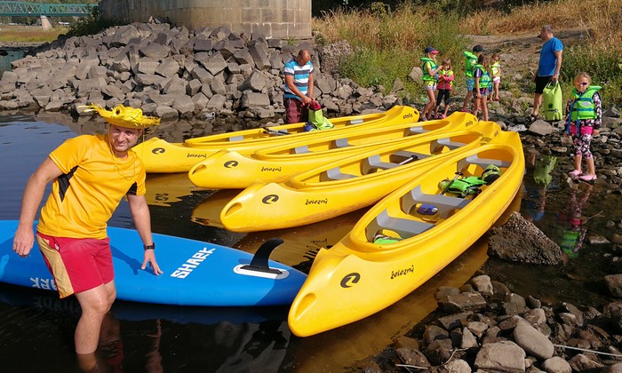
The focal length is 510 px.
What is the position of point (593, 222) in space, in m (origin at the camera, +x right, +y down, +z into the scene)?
(3.41, 0.43, 6.21)

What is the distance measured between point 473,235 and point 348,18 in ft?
48.6

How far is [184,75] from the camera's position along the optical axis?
15.3 metres

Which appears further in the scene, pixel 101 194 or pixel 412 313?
pixel 412 313

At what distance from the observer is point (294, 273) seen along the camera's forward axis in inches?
169

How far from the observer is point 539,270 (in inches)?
195

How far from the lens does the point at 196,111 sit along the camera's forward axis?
13.8m

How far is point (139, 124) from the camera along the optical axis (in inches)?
118

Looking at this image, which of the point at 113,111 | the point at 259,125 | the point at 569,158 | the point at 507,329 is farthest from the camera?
the point at 259,125

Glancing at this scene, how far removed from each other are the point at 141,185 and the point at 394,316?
2.26 meters

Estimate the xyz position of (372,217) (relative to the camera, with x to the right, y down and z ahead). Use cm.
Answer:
(60, 30, 496)

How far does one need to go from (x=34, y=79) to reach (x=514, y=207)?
15.3 m

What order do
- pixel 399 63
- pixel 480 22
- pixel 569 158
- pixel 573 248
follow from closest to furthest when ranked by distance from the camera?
pixel 573 248, pixel 569 158, pixel 399 63, pixel 480 22

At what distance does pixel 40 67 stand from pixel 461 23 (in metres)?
16.0

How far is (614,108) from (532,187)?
15.0 feet

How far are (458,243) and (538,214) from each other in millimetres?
2280

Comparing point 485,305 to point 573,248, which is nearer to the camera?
point 485,305

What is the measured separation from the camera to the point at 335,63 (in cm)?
1614

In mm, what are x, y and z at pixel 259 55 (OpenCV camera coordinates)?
(-1572, -3963, 15547)

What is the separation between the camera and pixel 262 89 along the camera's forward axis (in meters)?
14.4

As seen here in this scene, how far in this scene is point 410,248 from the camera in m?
4.34

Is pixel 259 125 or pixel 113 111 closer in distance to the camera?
pixel 113 111

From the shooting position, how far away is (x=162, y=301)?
4195mm
